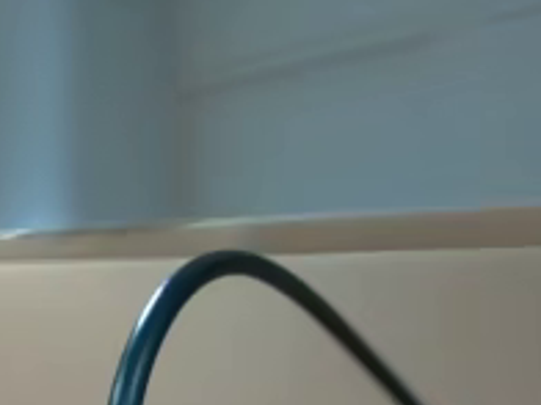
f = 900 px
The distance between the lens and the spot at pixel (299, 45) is 2504 mm.
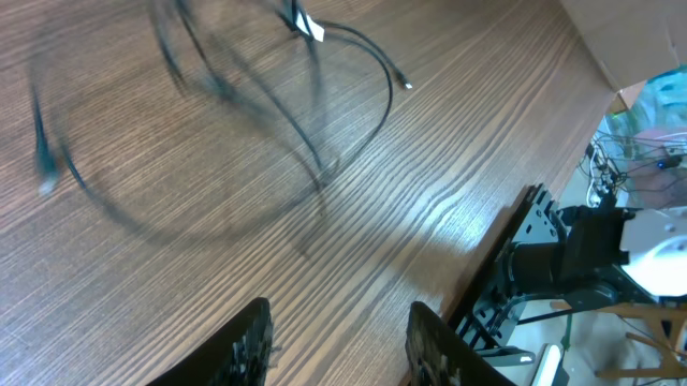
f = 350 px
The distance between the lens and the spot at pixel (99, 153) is 281 mm.
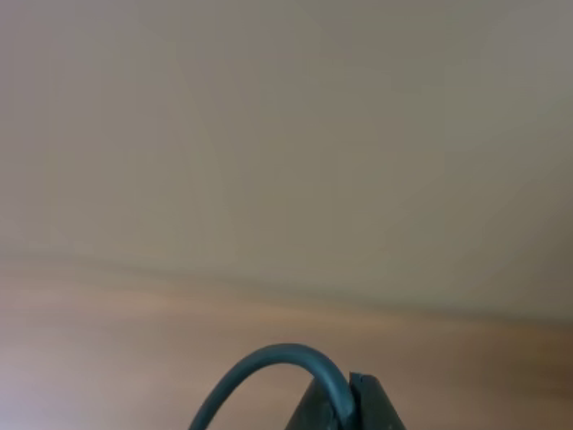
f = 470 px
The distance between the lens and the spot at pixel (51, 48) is 544 mm.
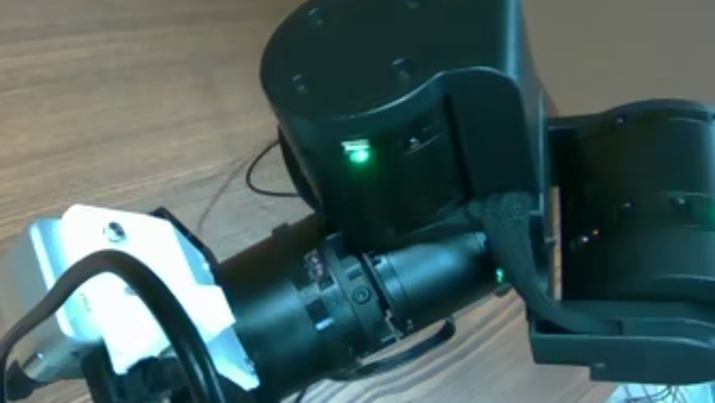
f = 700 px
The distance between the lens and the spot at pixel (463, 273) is 238 mm.
